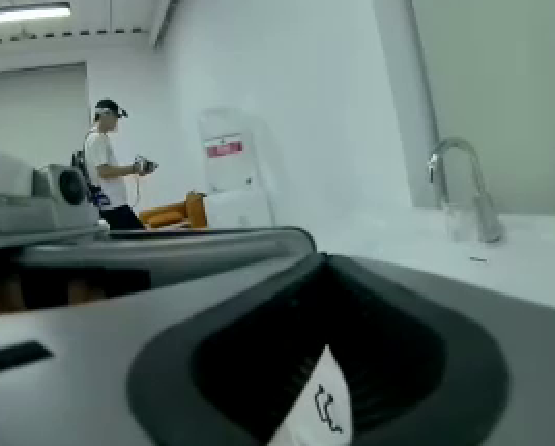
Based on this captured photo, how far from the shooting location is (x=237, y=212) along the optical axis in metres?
1.77

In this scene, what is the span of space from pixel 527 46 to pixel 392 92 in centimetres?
40.4

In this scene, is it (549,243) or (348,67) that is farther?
(348,67)

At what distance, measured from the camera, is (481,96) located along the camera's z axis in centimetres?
70.4

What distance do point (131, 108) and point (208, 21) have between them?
246.0cm

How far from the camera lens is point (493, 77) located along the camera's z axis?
2.128 ft

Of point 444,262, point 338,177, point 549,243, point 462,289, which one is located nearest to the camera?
point 462,289

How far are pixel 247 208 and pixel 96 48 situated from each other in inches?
146.34

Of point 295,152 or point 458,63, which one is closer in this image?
point 458,63

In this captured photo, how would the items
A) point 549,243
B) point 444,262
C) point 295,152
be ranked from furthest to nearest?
point 295,152 > point 444,262 > point 549,243

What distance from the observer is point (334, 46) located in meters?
0.96

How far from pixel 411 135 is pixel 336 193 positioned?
17.14 inches

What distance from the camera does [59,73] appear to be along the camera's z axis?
363.5 centimetres

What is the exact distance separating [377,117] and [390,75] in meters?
0.14

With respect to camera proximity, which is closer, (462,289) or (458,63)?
(462,289)

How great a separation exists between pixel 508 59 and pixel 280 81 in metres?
1.01

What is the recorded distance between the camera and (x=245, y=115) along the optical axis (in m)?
1.76

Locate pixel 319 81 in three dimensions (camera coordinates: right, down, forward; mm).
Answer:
(151, -528, 1100)

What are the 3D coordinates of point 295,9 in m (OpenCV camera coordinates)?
(0.043, -0.866, 1.090)

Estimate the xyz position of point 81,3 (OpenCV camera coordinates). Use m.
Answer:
(-2.402, -2.242, 2.814)

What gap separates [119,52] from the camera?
12.480 feet

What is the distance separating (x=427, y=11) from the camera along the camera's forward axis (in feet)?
2.41

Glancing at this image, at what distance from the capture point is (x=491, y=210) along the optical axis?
0.60 meters
